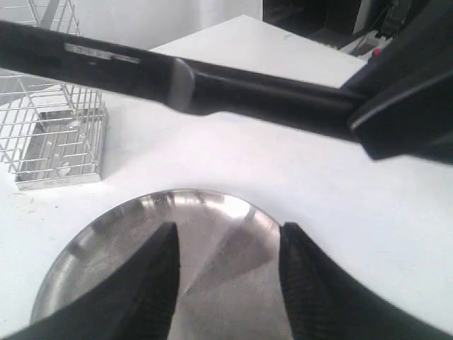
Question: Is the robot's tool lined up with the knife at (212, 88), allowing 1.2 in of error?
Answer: no

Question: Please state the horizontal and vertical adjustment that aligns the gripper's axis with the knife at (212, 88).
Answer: 0.2 in to the left, 2.1 in up

